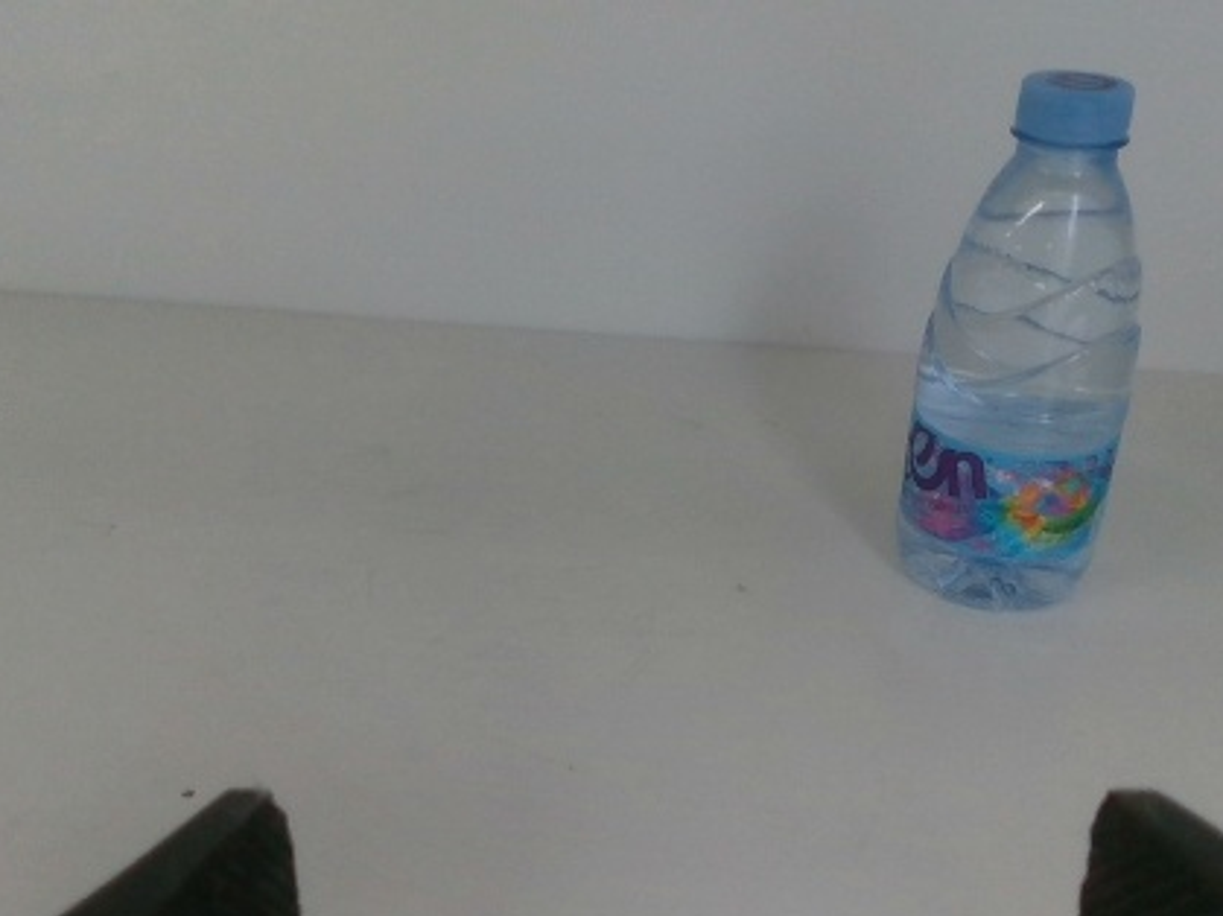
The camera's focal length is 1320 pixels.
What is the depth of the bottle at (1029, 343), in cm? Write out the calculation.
True size ≈ 16.6 cm
Edges: (986, 608), (1075, 73)
Size in pixels = √((1075 - 986)² + (608 - 73)²) = 542 px
Depth = focal length · true size / size in pixels = 1320 · 16.6 / 542 = 40.4 cm
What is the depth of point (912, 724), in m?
0.39
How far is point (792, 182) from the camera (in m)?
0.59
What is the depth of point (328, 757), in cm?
37.0
